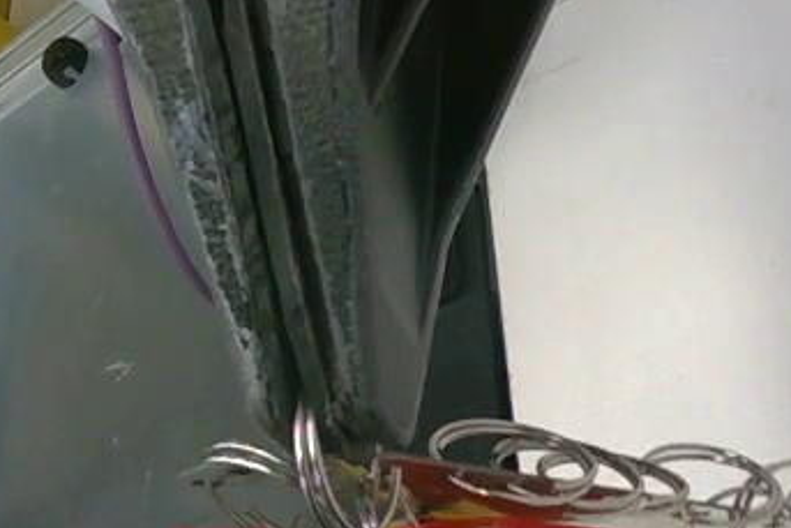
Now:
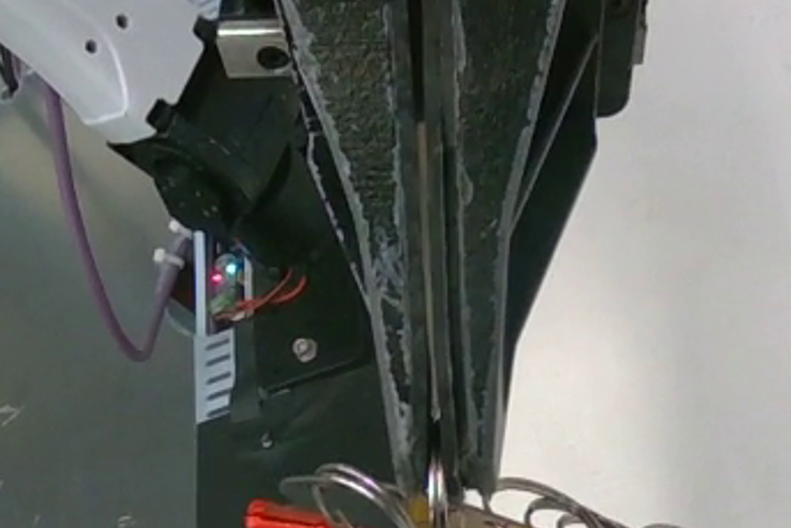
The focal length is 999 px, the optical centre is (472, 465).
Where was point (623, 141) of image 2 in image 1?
[739, 18]
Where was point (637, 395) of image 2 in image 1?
[757, 314]
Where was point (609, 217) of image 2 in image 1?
[724, 110]
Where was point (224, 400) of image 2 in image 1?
hidden
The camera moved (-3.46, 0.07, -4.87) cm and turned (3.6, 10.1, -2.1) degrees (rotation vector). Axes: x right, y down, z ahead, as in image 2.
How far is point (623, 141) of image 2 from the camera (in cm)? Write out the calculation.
Same point in image 1: (739, 18)
Lens distortion: small
With the camera's turn undone = (739, 18) rotated by (-3.6, -10.1, 2.1) degrees = (567, 110)
Parallax in x = 567 - 623 = -56 px
Pixels from centre = 567 - 472 = 95 px
Depth = (focal length * move right - pixels from centre * move ahead) / parallax = (999 * (-3.46) - 95 * (-4.87)) / (-56) = (-3456.54 - (-462.65)) / (-56) = -2993.89 / (-56) = 53.5 cm
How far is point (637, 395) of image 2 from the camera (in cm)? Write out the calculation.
Same point in image 1: (757, 314)
Lens distortion: small
With the camera's turn undone = (757, 314) rotated by (-3.6, -10.1, 2.1) degrees = (576, 389)
Parallax in x = 576 - 637 = -61 px
Pixels from centre = 576 - 472 = 104 px
Depth = (focal length * move right - pixels from centre * move ahead) / parallax = (999 * (-3.46) - 104 * (-4.87)) / (-61) = (-3456.54 - (-506.48)) / (-61) = -2950.06 / (-61) = 48.4 cm
